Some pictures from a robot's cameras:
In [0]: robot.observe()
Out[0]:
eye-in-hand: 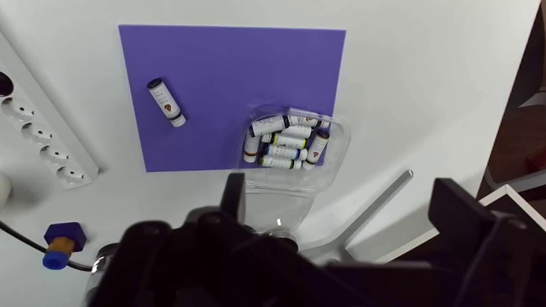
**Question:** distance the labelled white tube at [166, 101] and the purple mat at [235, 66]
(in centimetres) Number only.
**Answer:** 11.6

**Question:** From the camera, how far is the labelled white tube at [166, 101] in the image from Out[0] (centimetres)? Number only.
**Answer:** 52.0

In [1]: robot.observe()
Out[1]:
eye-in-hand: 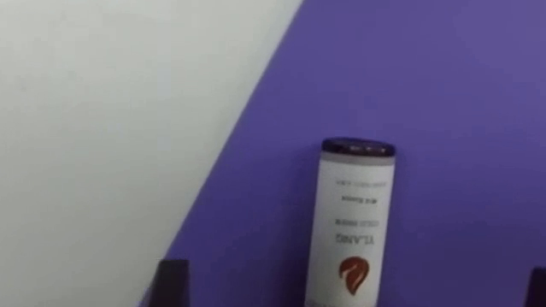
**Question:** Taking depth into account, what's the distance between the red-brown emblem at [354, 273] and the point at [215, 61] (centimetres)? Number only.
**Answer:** 8.4

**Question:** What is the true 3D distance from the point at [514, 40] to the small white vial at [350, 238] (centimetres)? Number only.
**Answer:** 8.4

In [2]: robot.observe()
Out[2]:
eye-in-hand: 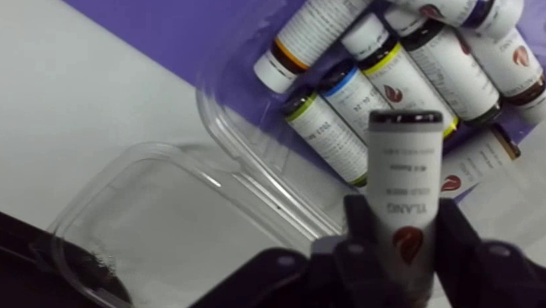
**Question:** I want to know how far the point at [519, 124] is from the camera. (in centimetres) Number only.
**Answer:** 25.9

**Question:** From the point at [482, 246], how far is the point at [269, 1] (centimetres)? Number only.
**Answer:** 17.7

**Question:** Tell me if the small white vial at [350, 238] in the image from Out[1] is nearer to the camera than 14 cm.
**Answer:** No

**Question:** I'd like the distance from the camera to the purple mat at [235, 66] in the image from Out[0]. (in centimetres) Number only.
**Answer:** 52.7

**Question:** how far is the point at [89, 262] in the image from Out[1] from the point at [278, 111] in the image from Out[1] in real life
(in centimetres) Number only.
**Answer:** 8.7

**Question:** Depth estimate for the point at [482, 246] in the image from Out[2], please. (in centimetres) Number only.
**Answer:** 12.6

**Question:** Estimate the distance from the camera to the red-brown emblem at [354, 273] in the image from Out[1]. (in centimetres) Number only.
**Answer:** 19.7

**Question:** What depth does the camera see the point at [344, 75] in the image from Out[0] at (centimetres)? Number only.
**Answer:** 56.3

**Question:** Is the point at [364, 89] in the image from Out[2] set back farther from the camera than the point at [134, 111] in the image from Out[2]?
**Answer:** No

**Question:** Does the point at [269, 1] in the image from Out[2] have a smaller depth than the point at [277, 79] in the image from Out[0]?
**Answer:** Yes

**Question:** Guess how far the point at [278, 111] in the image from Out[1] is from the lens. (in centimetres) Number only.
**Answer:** 21.4

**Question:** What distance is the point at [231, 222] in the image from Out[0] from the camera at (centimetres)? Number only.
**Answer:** 11.5

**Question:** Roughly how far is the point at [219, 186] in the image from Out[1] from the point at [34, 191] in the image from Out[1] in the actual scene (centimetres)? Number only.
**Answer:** 6.6

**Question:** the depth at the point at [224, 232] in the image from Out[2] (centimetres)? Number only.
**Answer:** 31.6

